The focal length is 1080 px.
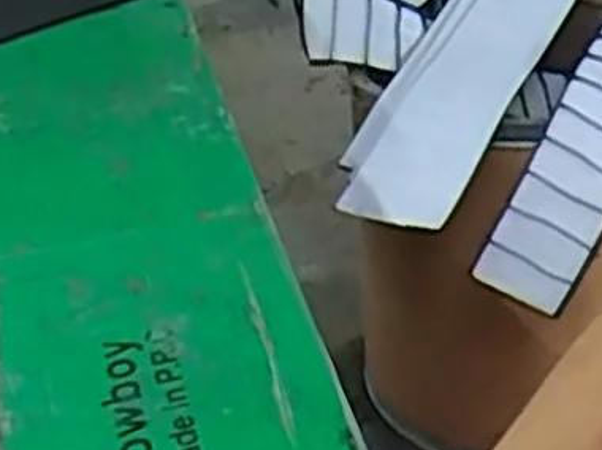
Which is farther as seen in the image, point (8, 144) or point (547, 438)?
point (8, 144)

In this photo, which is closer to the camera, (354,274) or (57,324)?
(57,324)

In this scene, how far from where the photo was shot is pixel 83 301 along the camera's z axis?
56.5cm

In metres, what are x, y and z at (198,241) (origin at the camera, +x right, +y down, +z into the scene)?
(-0.056, 0.009, 0.599)

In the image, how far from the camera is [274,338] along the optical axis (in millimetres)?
532

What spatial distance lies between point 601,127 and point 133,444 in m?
0.689

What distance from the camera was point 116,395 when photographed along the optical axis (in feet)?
1.662

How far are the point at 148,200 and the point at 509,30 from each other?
2.164ft

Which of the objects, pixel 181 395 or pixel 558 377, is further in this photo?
pixel 181 395

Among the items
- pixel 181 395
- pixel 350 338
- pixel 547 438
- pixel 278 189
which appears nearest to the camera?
pixel 547 438

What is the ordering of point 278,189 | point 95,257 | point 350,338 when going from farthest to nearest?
point 278,189
point 350,338
point 95,257

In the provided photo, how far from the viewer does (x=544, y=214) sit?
1.023 metres

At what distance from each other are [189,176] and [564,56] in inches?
27.79

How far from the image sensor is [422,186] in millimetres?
977

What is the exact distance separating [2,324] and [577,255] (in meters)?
0.630

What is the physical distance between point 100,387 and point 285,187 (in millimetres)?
1383

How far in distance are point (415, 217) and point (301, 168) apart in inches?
39.91

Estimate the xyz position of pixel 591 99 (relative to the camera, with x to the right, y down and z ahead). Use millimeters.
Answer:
(283, -122, 1036)

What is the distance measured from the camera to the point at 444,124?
3.423 ft

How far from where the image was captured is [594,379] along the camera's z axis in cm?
37.0

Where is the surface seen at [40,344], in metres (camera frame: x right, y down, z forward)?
(-0.128, 0.059, 0.538)

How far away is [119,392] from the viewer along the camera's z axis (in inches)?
20.00

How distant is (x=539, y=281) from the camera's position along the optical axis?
3.373 ft
